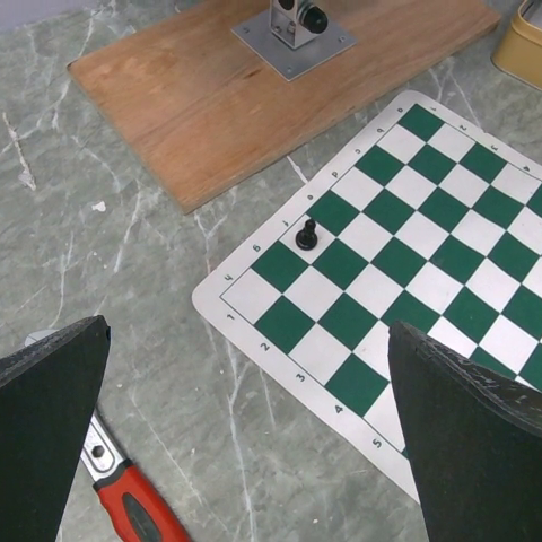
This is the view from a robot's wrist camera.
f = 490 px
Drag the board located at (469,247) horizontally toward the nearest side edge of the frame. Which of its sides is at the front, right or left? -> Right
If someone looks at this photo as it is, which side, right or left, should they search for the board located at (469,247)? -> Right
